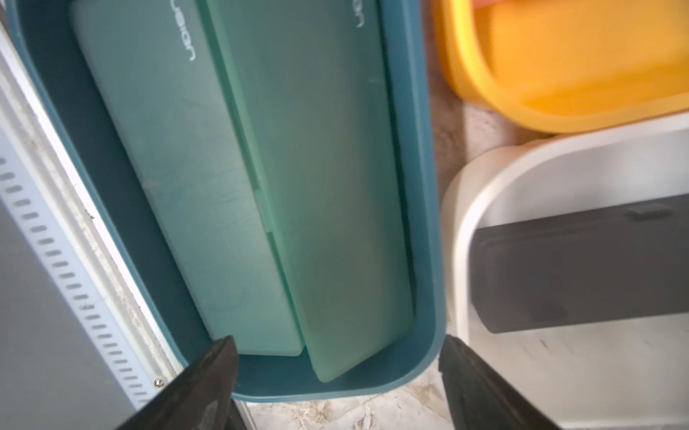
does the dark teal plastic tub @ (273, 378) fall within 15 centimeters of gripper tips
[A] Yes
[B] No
A
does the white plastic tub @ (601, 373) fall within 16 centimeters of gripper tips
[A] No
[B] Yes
A
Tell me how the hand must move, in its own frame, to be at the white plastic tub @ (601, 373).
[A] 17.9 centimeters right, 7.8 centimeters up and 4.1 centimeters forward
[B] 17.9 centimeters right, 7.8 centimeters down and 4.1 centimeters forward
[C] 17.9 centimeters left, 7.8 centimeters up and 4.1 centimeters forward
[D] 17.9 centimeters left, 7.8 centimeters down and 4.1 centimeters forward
B
